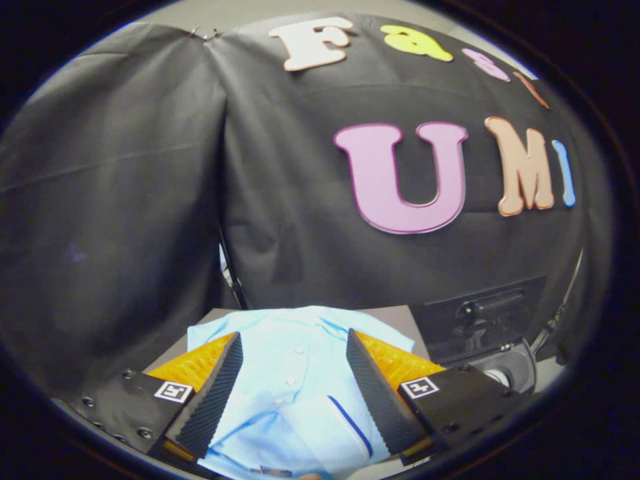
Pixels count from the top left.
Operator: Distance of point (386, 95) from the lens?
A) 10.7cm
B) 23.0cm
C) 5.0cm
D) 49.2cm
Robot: D
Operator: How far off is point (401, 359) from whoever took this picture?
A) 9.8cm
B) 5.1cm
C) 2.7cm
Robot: A
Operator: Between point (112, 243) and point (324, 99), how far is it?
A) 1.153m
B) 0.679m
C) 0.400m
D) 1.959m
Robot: B
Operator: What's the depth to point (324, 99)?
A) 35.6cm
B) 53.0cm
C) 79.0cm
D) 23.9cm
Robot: B
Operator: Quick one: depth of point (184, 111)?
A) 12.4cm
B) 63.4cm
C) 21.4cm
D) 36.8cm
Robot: D
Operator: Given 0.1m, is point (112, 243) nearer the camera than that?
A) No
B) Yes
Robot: A
